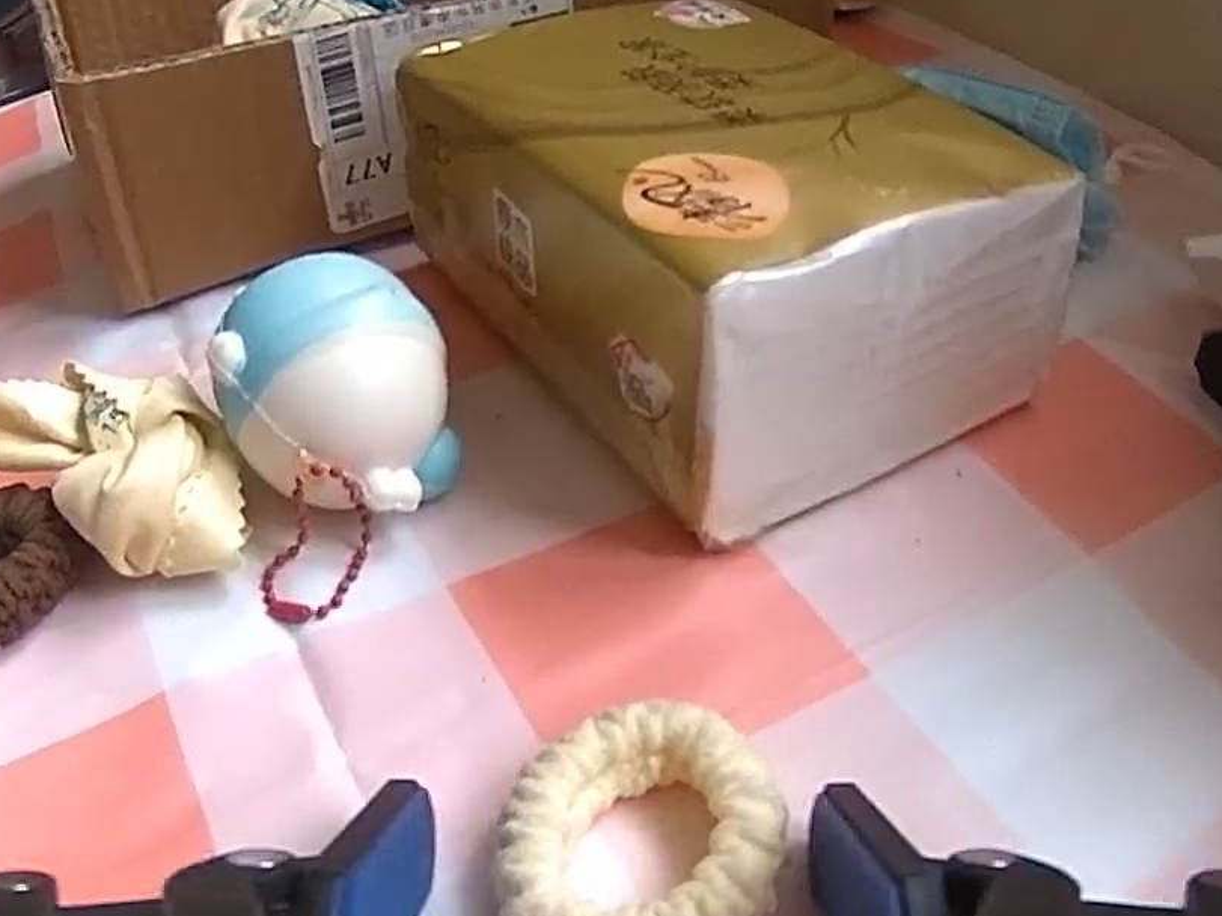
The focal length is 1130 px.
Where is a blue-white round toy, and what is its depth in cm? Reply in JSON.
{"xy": [330, 381], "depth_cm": 19.6}
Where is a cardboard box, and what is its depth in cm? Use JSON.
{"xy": [211, 146], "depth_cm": 25.3}
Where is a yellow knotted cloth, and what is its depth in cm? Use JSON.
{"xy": [106, 470], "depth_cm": 19.4}
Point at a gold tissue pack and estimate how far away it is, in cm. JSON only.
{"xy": [722, 250], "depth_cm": 17.7}
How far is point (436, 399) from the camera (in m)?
0.210
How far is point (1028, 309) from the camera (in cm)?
21.7
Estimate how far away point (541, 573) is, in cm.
20.9
